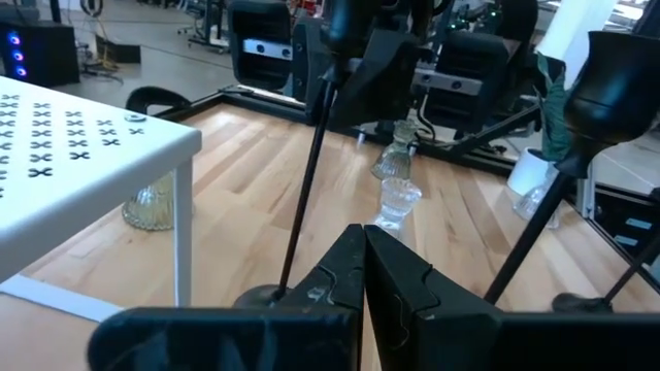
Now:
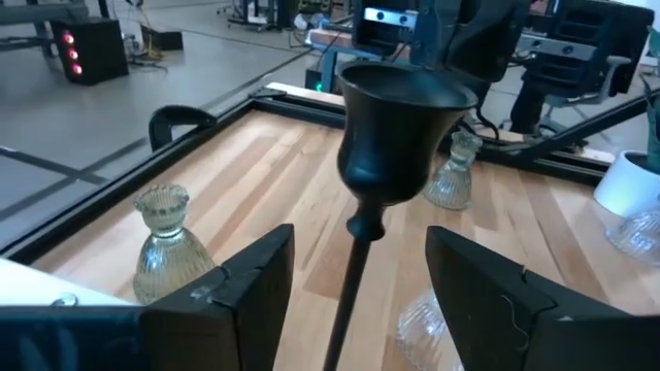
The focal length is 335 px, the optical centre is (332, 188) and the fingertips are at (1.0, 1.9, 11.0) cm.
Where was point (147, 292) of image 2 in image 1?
[136, 216]
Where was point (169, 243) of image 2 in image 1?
[160, 189]
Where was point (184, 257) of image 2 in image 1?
[170, 198]
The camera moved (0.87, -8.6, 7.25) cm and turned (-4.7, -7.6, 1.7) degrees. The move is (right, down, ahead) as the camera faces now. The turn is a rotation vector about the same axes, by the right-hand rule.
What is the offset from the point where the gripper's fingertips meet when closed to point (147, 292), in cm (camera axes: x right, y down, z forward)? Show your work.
In image 1: (136, 216)
Lens distortion: small
Without the rotation = (136, 216) rotated by (4.7, 7.6, -1.7) degrees = (193, 192)
Parallax in y = 192 - 292 = -100 px
Pixels from centre = 192 - 188 = 4 px
Depth = (focal length * move down - pixels from centre * move ahead) / parallax = (335 * (-8.6) - 4 * 7.25) / (-100) = (-2881 - 29) / (-100) = -2910 / (-100) = 29.1 cm
Right of the camera = (x - centre x) * depth / focal length = (147 - 332) * 29.1 / 335 = -16.1 cm
Down from the camera = (y - centre y) * depth / focal length = (292 - 188) * 29.1 / 335 = 9.0 cm
Offset = (right, down, depth) - fingertips = (-16.1, 9.0, 29.1) - (1.0, 1.9, 11.0) = (-17.1, 7.1, 18.1) cm
If I closed now, would that point be between the fingertips? no
